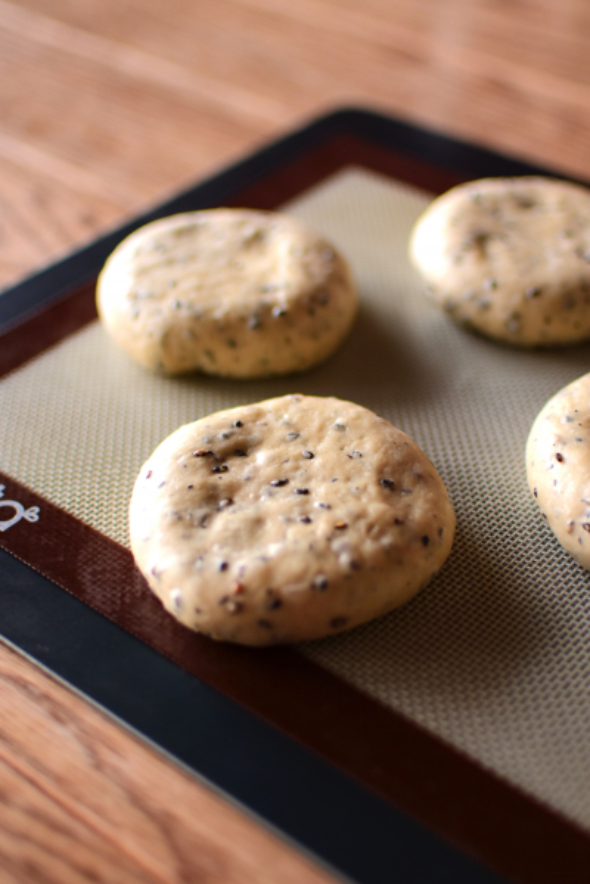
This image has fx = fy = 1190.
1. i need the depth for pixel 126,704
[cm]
33.7 centimeters
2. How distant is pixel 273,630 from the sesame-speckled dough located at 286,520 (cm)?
3.4 centimeters
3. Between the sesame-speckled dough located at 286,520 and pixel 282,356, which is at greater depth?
pixel 282,356
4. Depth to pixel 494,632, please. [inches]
14.2 inches
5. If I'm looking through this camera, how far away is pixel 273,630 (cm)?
34.5 centimeters
